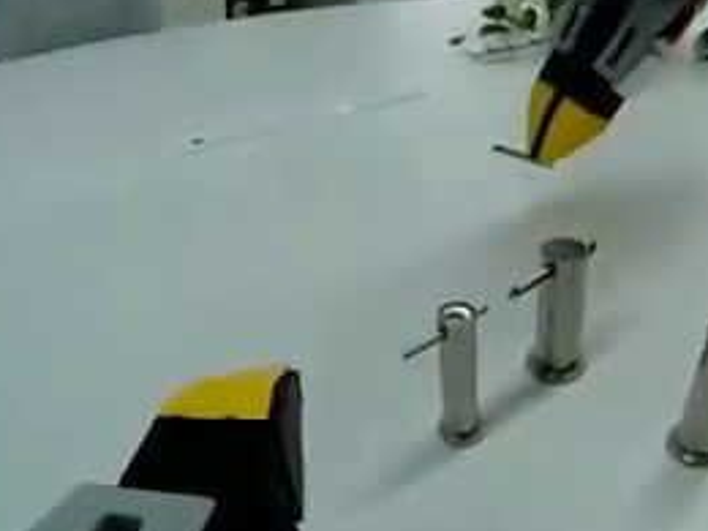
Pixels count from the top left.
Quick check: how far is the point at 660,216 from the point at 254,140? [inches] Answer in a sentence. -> The 3D distance between the point at 660,216 and the point at 254,140 comes to 13.7 in.
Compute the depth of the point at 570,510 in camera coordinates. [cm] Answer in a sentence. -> The distance between the lens and the point at 570,510 is 18.9 cm.
